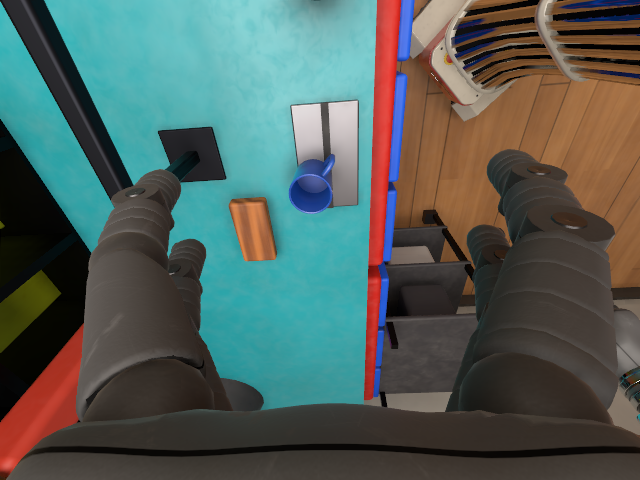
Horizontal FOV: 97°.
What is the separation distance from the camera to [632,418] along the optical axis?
55.47 inches

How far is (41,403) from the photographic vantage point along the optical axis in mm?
532

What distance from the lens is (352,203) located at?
702mm

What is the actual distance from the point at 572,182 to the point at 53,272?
236.0 cm

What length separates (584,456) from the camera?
2.8 centimetres

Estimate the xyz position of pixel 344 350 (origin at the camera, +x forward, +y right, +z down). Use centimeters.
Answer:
(106.7, 9.2, 41.5)

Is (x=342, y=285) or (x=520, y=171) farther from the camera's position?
(x=342, y=285)

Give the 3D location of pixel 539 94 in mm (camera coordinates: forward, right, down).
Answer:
(1338, 1034, -685)

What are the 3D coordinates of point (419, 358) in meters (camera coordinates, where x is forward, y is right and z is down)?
(1.194, 0.418, 0.498)

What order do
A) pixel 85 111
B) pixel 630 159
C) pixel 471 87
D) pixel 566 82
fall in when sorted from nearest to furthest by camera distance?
pixel 85 111 < pixel 471 87 < pixel 566 82 < pixel 630 159

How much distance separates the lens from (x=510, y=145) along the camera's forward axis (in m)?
1.475

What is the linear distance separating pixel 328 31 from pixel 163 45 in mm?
305

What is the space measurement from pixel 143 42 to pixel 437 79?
1.048 metres

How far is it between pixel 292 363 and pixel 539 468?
119.2 cm

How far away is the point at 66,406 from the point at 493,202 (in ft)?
6.411

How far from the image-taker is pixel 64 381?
0.567 m

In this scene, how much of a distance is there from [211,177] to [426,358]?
109.0 centimetres

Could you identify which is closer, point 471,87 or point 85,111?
point 85,111

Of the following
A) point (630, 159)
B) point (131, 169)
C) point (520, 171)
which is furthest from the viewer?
point (630, 159)

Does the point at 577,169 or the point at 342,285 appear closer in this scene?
the point at 342,285

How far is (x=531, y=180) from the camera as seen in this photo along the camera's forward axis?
0.090 meters

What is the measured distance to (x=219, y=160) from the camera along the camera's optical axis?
2.104 ft

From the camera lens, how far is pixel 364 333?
100.8 cm
